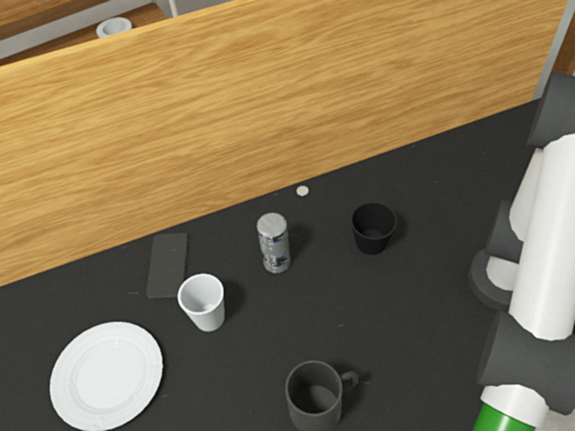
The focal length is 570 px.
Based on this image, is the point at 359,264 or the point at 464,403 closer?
the point at 464,403

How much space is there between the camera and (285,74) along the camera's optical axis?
4.354ft

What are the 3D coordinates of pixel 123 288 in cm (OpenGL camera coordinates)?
(-32.2, -14.4, -112.1)

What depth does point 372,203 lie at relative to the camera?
111.2cm

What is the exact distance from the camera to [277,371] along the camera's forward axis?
3.289 feet

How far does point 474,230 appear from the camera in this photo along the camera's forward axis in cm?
115.0

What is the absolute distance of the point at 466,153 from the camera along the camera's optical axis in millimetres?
1271

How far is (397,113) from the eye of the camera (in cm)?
158.9

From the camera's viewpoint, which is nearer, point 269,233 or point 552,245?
point 552,245

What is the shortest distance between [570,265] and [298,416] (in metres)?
0.45

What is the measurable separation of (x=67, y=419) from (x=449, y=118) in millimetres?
1291

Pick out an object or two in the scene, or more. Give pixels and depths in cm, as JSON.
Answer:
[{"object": "phone", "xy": [167, 266], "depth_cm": 113.6}, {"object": "cup", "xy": [202, 300], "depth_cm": 106.9}, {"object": "can", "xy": [274, 242], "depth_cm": 103.0}, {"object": "mug", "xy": [316, 395], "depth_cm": 96.9}]

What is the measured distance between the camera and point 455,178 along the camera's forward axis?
123.2 centimetres

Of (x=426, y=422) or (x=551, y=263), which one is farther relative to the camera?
(x=426, y=422)

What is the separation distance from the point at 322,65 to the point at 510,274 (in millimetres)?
658

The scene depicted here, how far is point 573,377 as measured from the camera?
66.2 cm

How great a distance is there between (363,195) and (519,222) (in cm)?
39.0

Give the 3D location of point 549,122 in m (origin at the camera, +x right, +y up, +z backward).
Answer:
(0.326, 0.116, -0.710)
